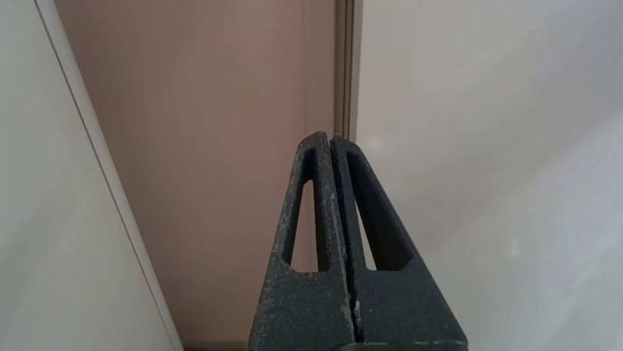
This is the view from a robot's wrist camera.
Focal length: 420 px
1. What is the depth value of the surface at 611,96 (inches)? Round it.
19 inches.
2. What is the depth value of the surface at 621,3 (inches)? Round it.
16 inches.
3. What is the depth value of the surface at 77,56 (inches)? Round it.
20 inches.
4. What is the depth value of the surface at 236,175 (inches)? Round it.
24 inches.
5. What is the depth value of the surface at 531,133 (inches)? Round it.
20 inches.
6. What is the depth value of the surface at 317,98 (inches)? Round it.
21 inches.
